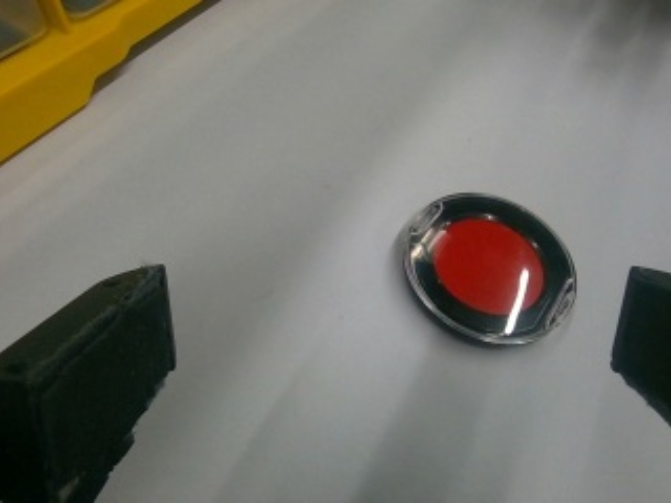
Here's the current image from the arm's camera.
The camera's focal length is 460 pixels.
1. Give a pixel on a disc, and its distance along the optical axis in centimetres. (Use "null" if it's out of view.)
[489, 269], 16.4 centimetres
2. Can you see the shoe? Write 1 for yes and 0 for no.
0
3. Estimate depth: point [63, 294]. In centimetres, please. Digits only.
15.3
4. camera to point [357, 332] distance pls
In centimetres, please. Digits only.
15.5
